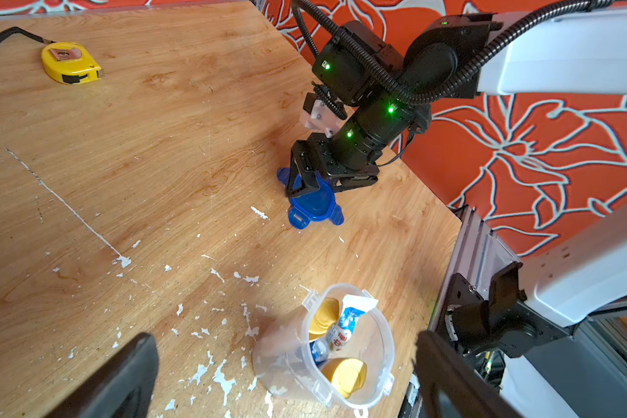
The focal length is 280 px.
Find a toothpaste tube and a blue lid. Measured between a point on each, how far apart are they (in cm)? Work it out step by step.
Toothpaste tube: pixel (357, 304), depth ≈ 22.9 cm
Blue lid: pixel (315, 206), depth ≈ 40.1 cm
Gap across the image ≈ 6.6 cm
Depth gap = 40.1 - 22.9 = 17.2 cm
Total distance = √(gap across the image² + depth gap²) = √(6.6² + 17.2²) = 18.4 cm
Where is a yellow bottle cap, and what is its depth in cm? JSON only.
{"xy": [327, 315], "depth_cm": 23.6}
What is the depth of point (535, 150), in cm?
55.3
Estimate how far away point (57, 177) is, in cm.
31.2
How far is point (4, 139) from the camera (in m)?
0.307
